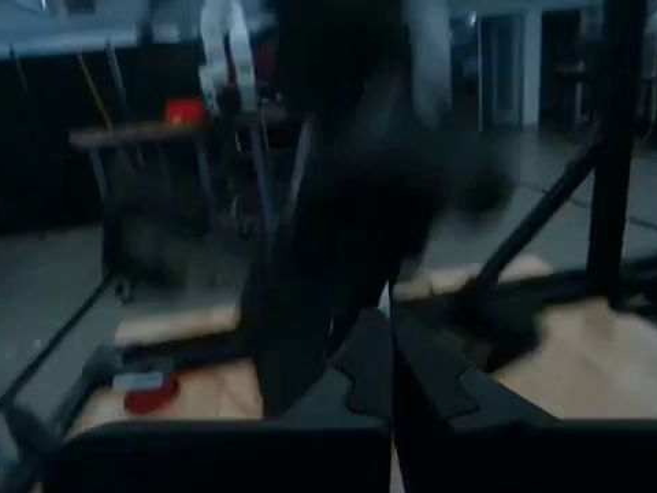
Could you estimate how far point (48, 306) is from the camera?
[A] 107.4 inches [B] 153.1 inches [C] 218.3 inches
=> [A] 107.4 inches
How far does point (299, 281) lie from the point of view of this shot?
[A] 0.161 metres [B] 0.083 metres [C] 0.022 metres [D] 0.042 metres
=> [A] 0.161 metres
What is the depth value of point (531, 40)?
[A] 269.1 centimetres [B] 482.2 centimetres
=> [B] 482.2 centimetres
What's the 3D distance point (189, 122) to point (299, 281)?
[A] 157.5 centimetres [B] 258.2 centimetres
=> [B] 258.2 centimetres
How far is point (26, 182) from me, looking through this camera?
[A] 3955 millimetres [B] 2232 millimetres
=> [A] 3955 millimetres
